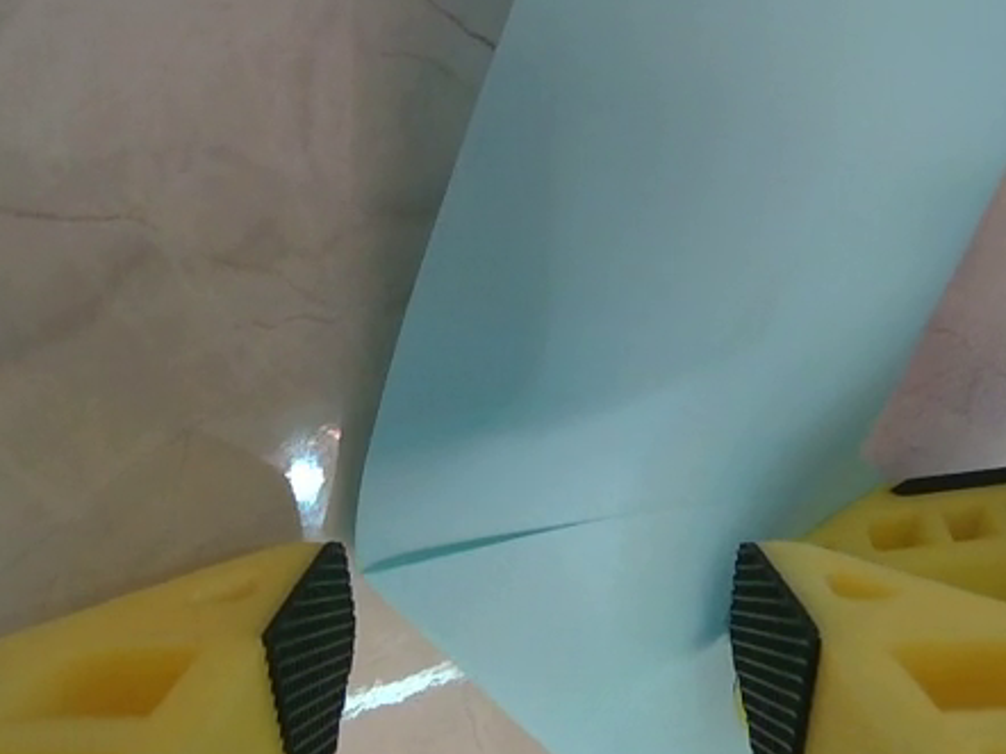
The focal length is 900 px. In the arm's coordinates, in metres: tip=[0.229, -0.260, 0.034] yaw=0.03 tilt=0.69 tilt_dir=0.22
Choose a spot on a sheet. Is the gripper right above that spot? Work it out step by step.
Sheet: at (729, 153)
Spot straight below the gripper: (447, 510)
Offset right in the picture ≈ 0.043 m
Offset up in the picture ≈ 0.038 m
Picture right, in the arm's axes = (cos(yaw), sin(yaw)) = (cos(0.03), sin(0.03)) = (1.000, 0.030)
Picture up, in the arm's axes = (-sin(yaw), cos(yaw)) = (-0.030, 1.000)
Move = offset right × picture right + offset up × picture up = 0.043 × (1.000, 0.030) + 0.038 × (-0.030, 1.000) = (0.042, 0.039) m
New position = tip + move = (0.229, -0.260) + (0.042, 0.039) = (0.271, -0.221) m
Length of the move = √(0.042² + 0.039²) = 0.057 m
Lined up (within 0.02 m)? 0.057 ≥ 0.02, so no
